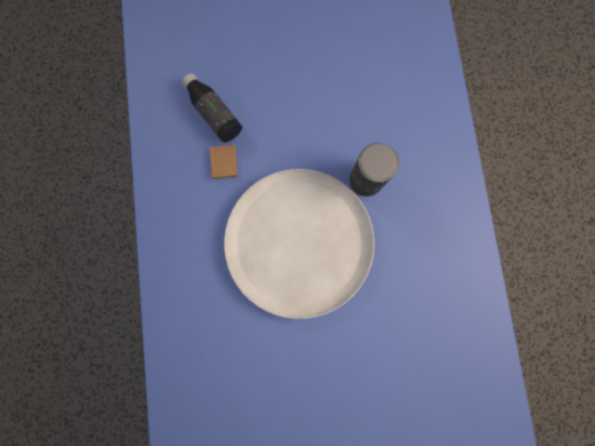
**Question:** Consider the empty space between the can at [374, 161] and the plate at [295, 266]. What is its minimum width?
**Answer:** About 0.7cm

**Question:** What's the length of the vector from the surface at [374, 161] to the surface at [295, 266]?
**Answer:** About 23.9cm

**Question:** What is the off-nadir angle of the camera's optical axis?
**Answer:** About 8°

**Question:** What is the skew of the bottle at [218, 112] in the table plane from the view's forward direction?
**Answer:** About 36°

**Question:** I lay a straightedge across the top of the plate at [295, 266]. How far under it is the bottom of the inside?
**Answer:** About 1.9cm

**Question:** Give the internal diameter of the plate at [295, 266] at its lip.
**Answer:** About 27.0cm

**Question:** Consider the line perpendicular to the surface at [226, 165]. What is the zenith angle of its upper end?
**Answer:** About 0°

